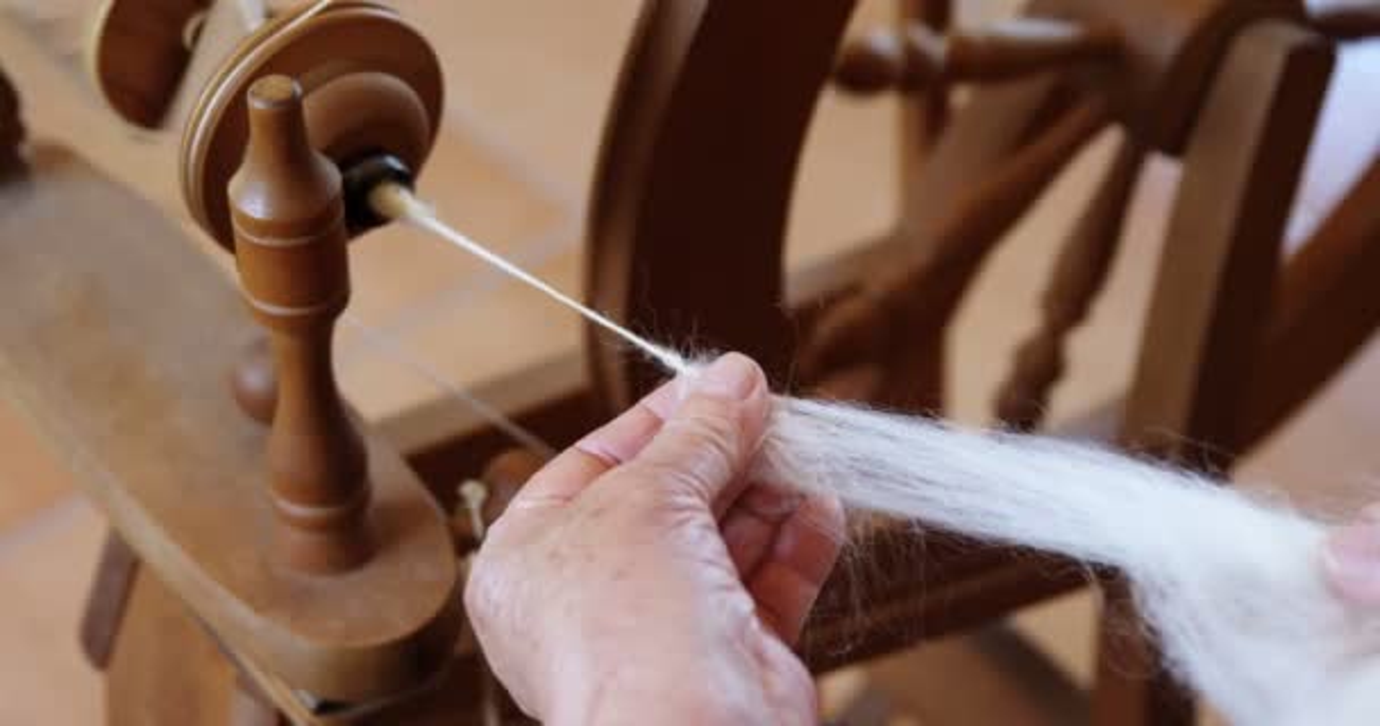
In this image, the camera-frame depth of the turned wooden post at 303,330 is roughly 782 mm.
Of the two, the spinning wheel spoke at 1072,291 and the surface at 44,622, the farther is the surface at 44,622.
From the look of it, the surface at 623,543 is 730 mm from the camera.
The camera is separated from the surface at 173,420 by 897 mm.
